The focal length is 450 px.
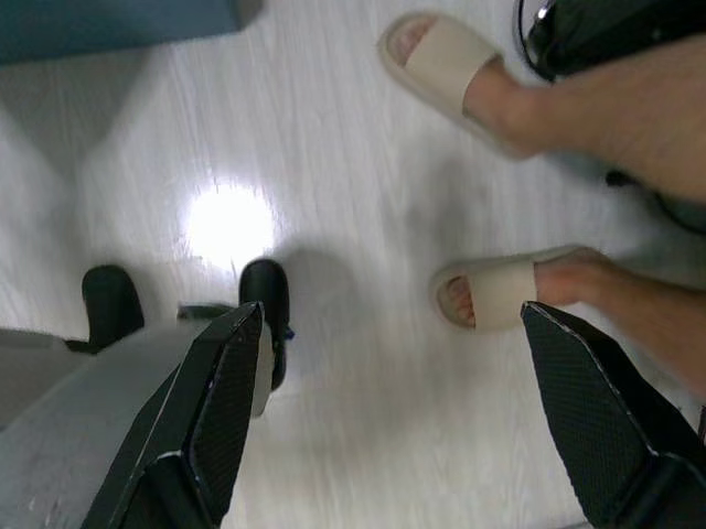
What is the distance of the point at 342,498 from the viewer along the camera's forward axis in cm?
73.6

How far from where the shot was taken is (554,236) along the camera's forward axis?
71.2 cm

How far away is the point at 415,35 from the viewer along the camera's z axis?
2.033 feet

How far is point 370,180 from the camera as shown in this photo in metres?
0.678

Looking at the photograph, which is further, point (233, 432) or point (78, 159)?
point (78, 159)

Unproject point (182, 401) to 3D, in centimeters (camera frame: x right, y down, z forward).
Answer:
(-2.8, 2.4, 7.5)

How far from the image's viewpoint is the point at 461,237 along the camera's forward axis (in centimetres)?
70.1

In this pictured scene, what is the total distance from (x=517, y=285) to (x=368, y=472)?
0.383 m

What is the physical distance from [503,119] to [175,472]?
1.893ft

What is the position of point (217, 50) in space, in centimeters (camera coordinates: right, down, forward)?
(-18.3, -29.1, 62.3)

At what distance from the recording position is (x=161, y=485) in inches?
2.62

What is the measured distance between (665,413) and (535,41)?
689 millimetres

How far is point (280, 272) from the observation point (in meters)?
0.671

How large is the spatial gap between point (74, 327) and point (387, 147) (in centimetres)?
53.2

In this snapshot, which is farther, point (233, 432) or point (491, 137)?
point (491, 137)

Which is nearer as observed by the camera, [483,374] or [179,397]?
[179,397]

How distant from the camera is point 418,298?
70.4 centimetres

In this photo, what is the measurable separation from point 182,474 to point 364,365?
2.162 ft

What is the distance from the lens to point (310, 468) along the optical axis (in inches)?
28.45

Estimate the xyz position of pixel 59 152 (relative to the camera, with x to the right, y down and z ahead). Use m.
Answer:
(-0.414, -0.154, 0.642)

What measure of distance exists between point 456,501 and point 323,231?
1.655ft
